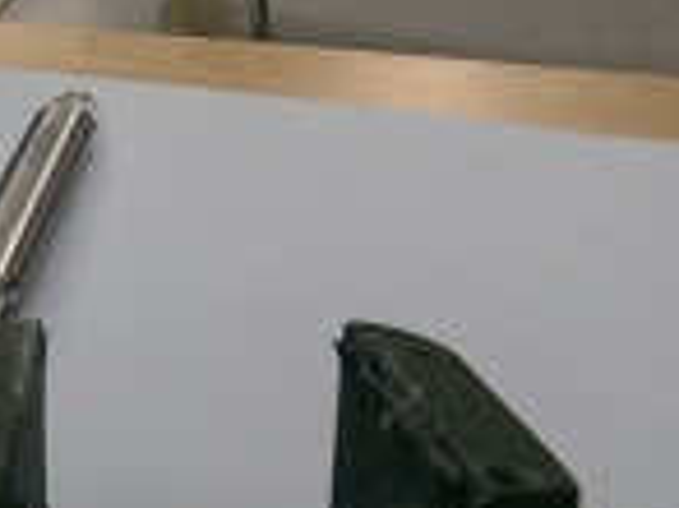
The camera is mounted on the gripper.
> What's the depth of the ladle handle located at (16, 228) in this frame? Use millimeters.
Approximately 274 millimeters
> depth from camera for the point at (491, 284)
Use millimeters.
Approximately 300 millimeters
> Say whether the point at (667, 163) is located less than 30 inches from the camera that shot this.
Yes
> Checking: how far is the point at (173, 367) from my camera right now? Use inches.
Approximately 10.1 inches
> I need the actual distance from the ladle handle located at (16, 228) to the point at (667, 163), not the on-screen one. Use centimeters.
Approximately 21.5 centimeters
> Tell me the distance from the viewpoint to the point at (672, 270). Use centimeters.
Approximately 31.5 centimeters
